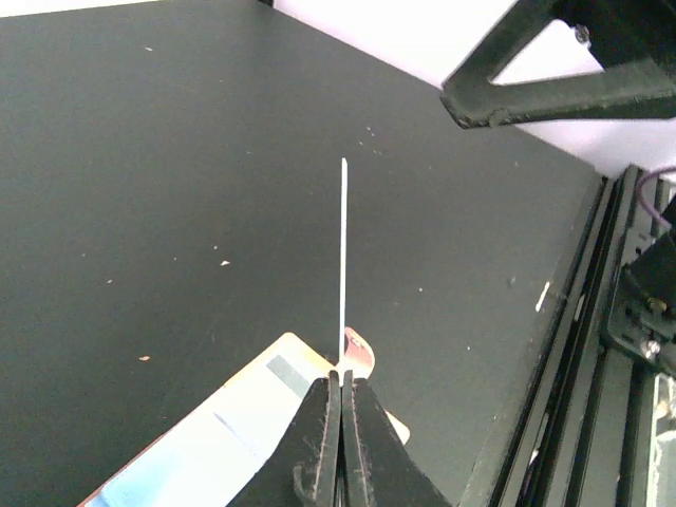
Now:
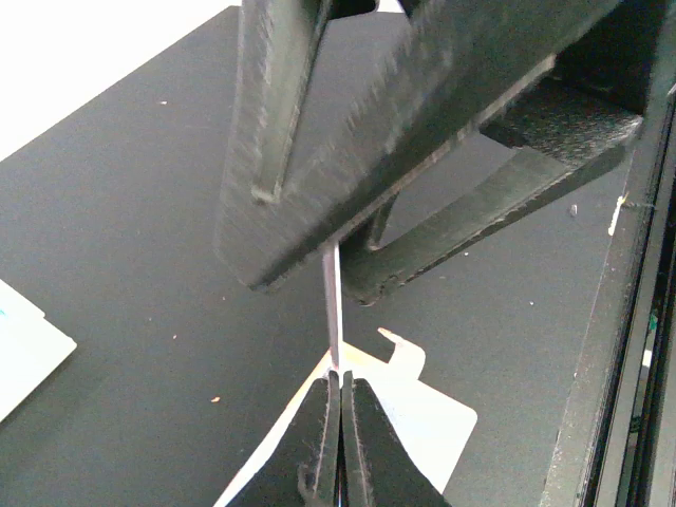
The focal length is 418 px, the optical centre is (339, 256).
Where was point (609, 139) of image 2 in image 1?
moved
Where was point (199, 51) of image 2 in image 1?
[198, 17]
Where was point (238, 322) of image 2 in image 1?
[187, 286]
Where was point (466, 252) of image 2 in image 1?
[420, 289]
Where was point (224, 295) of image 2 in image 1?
[177, 255]
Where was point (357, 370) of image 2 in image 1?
[305, 365]
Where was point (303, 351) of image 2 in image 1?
[252, 333]
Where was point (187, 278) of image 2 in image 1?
[139, 226]
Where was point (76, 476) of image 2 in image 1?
out of view
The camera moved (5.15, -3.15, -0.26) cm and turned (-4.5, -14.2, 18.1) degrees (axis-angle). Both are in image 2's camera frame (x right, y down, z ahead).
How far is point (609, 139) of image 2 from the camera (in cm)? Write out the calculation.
In image 1: it moved, so can't triangulate
Depth ≈ 8.9 cm
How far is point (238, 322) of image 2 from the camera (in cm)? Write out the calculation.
In image 1: (187, 286)
Lens distortion: small
With the camera's turn undone = (187, 286) rotated by (4.5, 14.2, -18.1) degrees = (306, 280)
Disparity in x = 306 − 238 = 68 px
Pixels from centre = 306 − 339 = -33 px
Depth = (focal length × move right − pixels from centre × move ahead) ÷ disparity = (418 × 5.15 − (-33) × (-0.26)) ÷ 68 = (2152.7 − 8.58) ÷ 68 = 2144.12 ÷ 68 = 31.5 cm
